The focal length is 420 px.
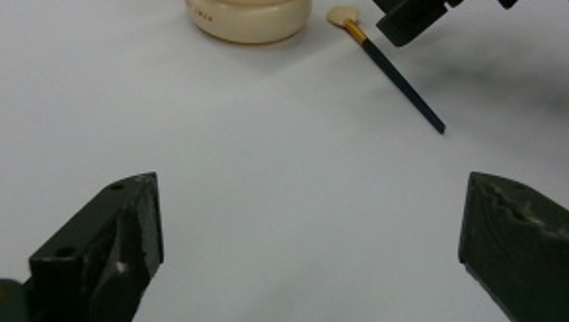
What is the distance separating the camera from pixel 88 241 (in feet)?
0.227

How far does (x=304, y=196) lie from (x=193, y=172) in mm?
63

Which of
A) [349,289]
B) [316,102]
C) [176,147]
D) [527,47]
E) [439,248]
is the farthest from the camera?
[527,47]

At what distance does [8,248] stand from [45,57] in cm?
16.1

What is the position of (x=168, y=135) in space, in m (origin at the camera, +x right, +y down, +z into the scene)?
(-0.070, -0.015, 0.254)

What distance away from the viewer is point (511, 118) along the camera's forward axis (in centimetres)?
30.4

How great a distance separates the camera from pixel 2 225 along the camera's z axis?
0.652 ft

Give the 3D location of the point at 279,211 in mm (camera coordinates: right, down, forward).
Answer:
(-3, 27, 223)

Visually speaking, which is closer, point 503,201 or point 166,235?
point 503,201

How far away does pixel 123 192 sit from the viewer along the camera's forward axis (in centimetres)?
8.6

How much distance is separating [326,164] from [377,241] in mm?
57

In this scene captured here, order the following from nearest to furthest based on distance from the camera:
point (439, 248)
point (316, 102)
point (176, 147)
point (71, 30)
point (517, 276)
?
1. point (517, 276)
2. point (439, 248)
3. point (176, 147)
4. point (316, 102)
5. point (71, 30)

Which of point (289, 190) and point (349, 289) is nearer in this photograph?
point (349, 289)

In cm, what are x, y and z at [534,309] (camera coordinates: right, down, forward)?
(4.5, 2.7, 7.5)

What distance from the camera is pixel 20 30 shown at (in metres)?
0.317

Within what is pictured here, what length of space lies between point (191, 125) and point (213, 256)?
0.095 m

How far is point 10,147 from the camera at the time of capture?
23.4 cm

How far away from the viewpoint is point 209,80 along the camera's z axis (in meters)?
0.297

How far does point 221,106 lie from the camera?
0.279 metres

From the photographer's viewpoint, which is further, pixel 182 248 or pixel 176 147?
pixel 176 147

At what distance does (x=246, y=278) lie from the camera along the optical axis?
0.194 metres

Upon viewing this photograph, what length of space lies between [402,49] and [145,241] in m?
0.316

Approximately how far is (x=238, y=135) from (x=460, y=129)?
15.1 cm
